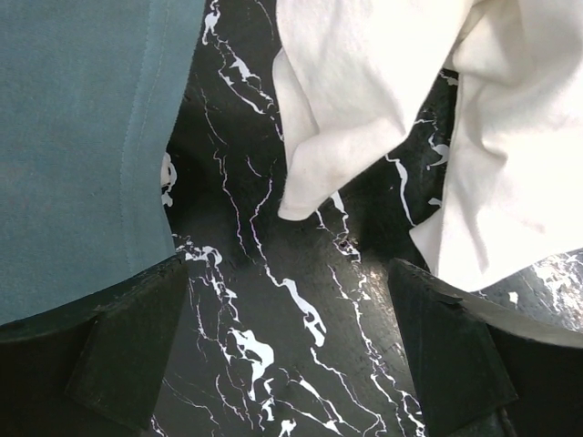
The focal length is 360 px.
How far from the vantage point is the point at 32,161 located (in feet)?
0.37

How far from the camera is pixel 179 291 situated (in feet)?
0.46

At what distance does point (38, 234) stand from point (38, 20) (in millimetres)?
67

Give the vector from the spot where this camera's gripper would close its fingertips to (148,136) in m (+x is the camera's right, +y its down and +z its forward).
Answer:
(-0.059, -0.056, 0.001)

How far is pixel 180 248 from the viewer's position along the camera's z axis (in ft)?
0.89

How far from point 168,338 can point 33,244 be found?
5.7 cm

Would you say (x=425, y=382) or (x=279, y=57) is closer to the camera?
(x=425, y=382)

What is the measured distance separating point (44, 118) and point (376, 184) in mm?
168

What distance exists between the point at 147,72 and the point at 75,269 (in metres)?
0.08

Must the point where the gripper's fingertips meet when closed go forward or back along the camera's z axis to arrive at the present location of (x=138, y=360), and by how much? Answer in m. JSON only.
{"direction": "back", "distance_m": 0.048}

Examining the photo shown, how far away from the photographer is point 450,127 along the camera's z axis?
20.0 centimetres

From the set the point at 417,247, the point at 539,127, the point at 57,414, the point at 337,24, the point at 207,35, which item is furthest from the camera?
the point at 207,35

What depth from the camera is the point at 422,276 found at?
0.398 ft

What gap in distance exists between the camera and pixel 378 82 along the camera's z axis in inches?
6.61

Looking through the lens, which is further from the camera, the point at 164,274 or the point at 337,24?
the point at 337,24

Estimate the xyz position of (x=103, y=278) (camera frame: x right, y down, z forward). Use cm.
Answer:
(-8.2, 2.4, 15.2)

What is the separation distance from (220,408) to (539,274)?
243mm

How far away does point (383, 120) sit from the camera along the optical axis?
17.7 cm

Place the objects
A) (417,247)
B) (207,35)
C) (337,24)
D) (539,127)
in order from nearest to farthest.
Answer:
1. (539,127)
2. (337,24)
3. (417,247)
4. (207,35)

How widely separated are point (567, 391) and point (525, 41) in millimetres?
137

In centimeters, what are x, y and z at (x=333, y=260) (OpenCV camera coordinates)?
(2.7, 2.5, 23.3)

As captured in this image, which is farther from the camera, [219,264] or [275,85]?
[219,264]

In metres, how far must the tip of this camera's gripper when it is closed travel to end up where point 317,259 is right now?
0.09

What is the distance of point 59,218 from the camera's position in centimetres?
12.7

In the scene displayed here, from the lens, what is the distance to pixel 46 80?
4.13 inches

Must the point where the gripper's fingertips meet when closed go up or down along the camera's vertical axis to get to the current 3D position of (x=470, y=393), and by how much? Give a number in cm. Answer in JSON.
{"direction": "down", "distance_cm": 2.2}

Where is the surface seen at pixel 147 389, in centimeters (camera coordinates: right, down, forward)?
(-4.5, 5.1, 10.8)
